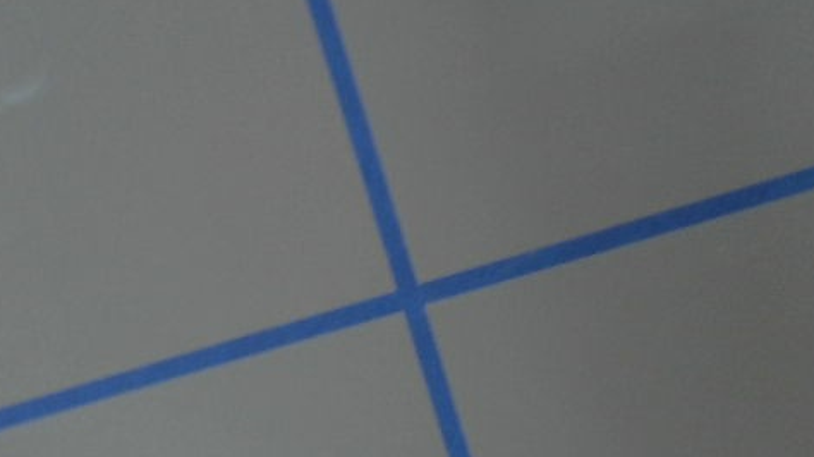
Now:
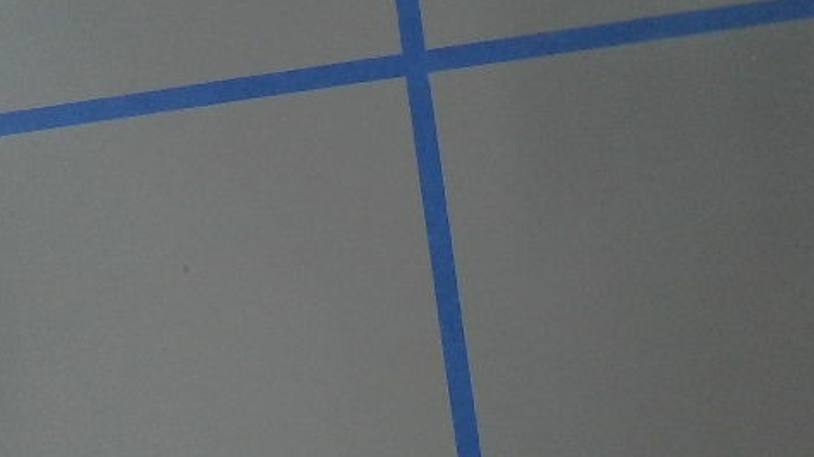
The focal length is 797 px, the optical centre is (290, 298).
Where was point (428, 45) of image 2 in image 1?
[420, 280]
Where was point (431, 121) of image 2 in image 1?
[433, 348]
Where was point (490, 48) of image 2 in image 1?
[477, 274]
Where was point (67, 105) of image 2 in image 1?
[93, 383]
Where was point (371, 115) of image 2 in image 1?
[377, 351]
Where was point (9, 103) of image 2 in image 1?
[38, 389]
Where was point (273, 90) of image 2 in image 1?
[282, 341]
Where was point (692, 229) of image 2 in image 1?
[683, 410]
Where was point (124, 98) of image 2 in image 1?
[145, 369]
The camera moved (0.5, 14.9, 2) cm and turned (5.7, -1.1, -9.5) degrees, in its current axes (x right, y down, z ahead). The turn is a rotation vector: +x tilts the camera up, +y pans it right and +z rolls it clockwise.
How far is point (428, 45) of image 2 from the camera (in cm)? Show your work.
Same point in image 1: (420, 280)
Lens distortion: small
With the camera's turn undone = (420, 280) rotated by (-5.7, 1.1, 9.5) degrees = (431, 382)
Parallax in y = 382 - 45 = 337 px
Pixels from centre = 382 - 298 = 84 px
Depth = (focal length * move down - pixels from centre * move ahead) / parallax = (797 * 14.9 - 84 * 2) / 337 = (11875.3 - 168) / 337 = 11707.3 / 337 = 34.7 cm
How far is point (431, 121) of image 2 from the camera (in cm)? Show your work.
Same point in image 1: (433, 348)
Lens distortion: small
With the camera's turn undone = (433, 348) rotated by (-5.7, 1.1, 9.5) degrees = (434, 453)
Parallax in y = 453 - 121 = 332 px
Pixels from centre = 453 - 298 = 155 px
Depth = (focal length * move down - pixels from centre * move ahead) / parallax = (797 * 14.9 - 155 * 2) / 332 = (11875.3 - 310) / 332 = 11565.3 / 332 = 34.8 cm
